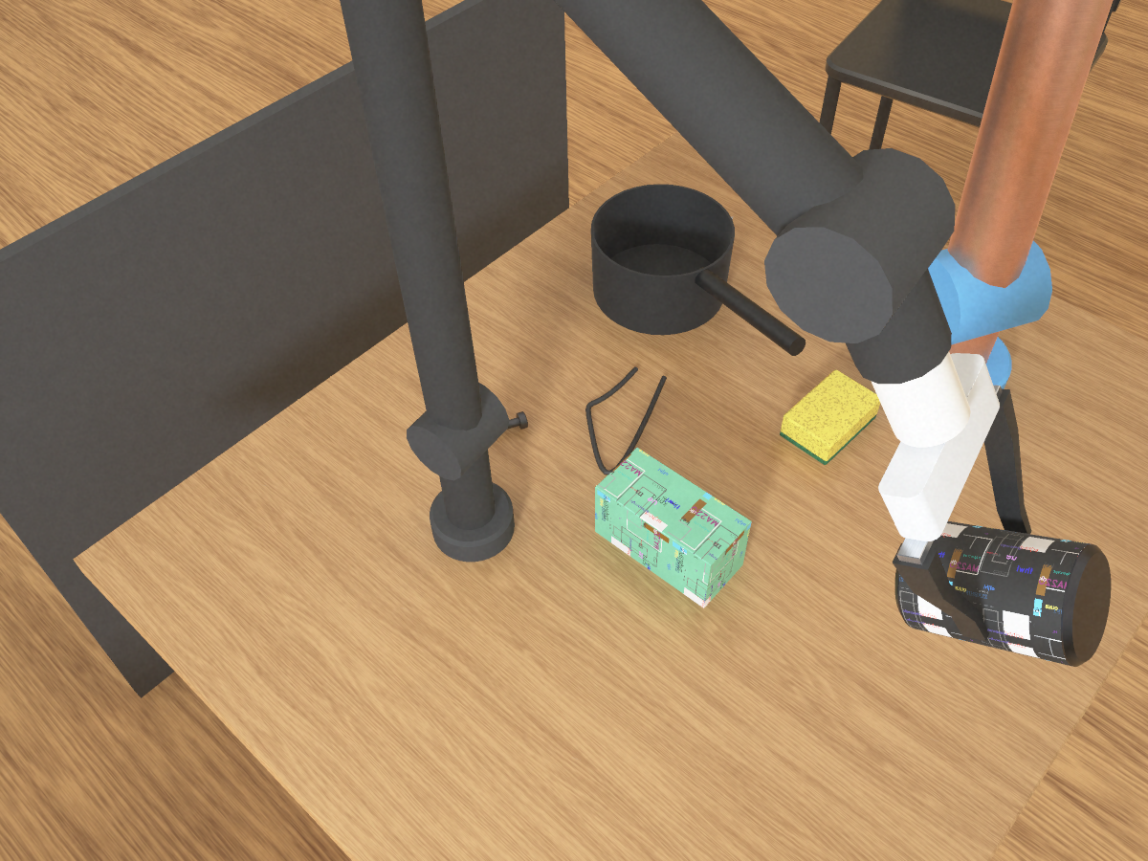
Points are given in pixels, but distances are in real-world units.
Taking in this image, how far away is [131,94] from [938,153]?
6.931ft

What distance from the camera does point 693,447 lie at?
1.16m

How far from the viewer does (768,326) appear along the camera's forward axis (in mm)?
1111

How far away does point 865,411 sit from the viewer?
3.742 feet

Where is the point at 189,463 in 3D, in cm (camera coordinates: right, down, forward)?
(-55.2, 4.7, 151.4)

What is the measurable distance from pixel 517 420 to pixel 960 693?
0.53m

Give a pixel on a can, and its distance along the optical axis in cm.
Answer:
(1020, 592), 62.2 cm

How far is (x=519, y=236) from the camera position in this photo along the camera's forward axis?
1.84 meters

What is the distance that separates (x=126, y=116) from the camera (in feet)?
9.06

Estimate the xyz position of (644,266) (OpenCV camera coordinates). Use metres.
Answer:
(0.089, -0.209, 1.340)

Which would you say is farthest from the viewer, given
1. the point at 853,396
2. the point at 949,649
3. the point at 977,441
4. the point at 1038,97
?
the point at 853,396

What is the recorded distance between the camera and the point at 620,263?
4.410 feet

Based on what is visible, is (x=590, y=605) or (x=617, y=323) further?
(x=617, y=323)

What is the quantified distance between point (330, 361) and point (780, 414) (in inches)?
29.88

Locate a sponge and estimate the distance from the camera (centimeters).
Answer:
[829,416], 113.7 centimeters

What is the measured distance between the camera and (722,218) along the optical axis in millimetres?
1275

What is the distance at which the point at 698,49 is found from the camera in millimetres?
485

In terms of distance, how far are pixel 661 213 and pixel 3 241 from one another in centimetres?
182.7
